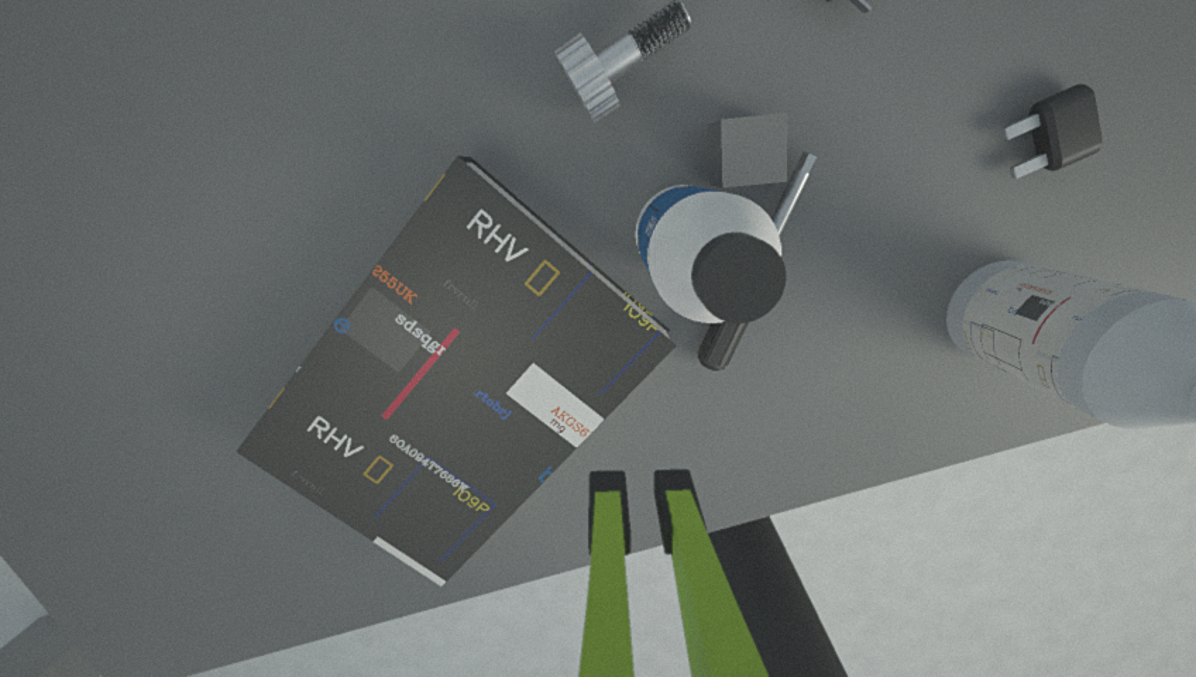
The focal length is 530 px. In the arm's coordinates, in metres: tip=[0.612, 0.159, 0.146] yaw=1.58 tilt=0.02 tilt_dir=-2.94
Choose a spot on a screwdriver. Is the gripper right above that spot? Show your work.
Screwdriver: at (729, 334)
Spot straight below the gripper: (618, 318)
Error right in the image ≈ 0.066 m
Error up in the image ≈ -0.016 m
Image right, in the arm's axes = (cos(yaw), sin(yaw)) = (cos(1.58), sin(1.58)) = (-0.009, 1.000)
Image up, in the arm's axes = (-sin(yaw), cos(yaw)) = (-1.000, -0.009)
Move = error right × image right + error up × image up = 0.066 × (-0.009, 1.000) + (-0.016) × (-1.000, -0.009) = (0.015, 0.066) m
New position = tip + move = (0.612, 0.159) + (0.015, 0.066) = (0.627, 0.225) m
Length of the move = √(0.015² + 0.066²) = 0.068 m
Lined up (within 0.02 m)? 0.068 ≥ 0.02, so no
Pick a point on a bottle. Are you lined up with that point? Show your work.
Bottle: at (711, 264)
Spot straight below the gripper: (618, 318)
Error right in the image ≈ 0.028 m
Error up in the image ≈ 0.048 m
Image right, in the arm's axes = (cos(yaw), sin(yaw)) = (cos(1.58), sin(1.58)) = (-0.009, 1.000)
Image up, in the arm's axes = (-sin(yaw), cos(yaw)) = (-1.000, -0.009)
Move = error right × image right + error up × image up = 0.028 × (-0.009, 1.000) + 0.048 × (-1.000, -0.009) = (-0.048, 0.028) m
New position = tip + move = (0.612, 0.159) + (-0.048, 0.028) = (0.564, 0.187) m
Length of the move = √((-0.048)² + 0.028²) = 0.056 m
Lined up (within 0.02 m)? 0.056 ≥ 0.02, so no
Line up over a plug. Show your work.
Plug: at (1059, 130)
Spot straight below the gripper: (618, 318)
Error right in the image ≈ 0.233 m
Error up in the image ≈ 0.093 m
Image right, in the arm's axes = (cos(yaw), sin(yaw)) = (cos(1.58), sin(1.58)) = (-0.009, 1.000)
Image up, in the arm's axes = (-sin(yaw), cos(yaw)) = (-1.000, -0.009)
Move = error right × image right + error up × image up = 0.233 × (-0.009, 1.000) + 0.093 × (-1.000, -0.009) = (-0.095, 0.232) m
New position = tip + move = (0.612, 0.159) + (-0.095, 0.232) = (0.517, 0.391) m
Length of the move = √((-0.095)² + 0.232²) = 0.251 m
Lined up before the move (within 0.02 m)? 0.251 ≥ 0.02, so no
